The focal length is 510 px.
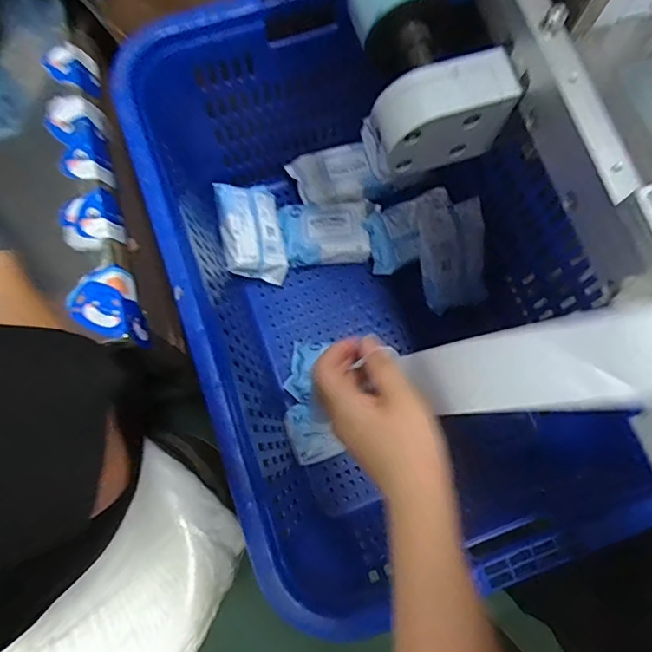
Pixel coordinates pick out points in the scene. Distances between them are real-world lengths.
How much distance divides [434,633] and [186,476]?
0.448 meters

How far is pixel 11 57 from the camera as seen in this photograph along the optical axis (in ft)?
1.976

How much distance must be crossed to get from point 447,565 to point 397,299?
2.012 ft

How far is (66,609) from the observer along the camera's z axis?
2.017 ft

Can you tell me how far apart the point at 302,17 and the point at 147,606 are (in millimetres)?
758

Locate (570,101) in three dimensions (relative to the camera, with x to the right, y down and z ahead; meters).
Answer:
(0.160, -0.147, 0.331)

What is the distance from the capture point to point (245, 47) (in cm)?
66.0

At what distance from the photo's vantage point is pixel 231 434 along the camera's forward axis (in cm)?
50.5

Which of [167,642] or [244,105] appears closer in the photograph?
[167,642]

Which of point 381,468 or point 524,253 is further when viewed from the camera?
point 524,253

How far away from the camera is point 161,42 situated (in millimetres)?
599

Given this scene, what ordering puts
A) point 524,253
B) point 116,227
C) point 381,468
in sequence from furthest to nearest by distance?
point 524,253 → point 116,227 → point 381,468

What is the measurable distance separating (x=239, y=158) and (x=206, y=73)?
19.2 cm

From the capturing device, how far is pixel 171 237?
0.545 m

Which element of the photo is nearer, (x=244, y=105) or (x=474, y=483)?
(x=474, y=483)

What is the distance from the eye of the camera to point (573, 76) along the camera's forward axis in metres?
0.335

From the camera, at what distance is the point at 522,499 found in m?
0.493

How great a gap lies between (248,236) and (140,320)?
0.314 m

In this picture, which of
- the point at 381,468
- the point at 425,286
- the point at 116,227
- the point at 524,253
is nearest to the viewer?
the point at 381,468

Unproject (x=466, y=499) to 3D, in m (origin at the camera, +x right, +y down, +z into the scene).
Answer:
(0.141, 0.174, 0.505)

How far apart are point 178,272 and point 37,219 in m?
0.194

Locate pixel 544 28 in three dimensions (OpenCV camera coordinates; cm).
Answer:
(14.5, -19.8, 33.6)

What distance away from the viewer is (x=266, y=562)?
0.472 metres
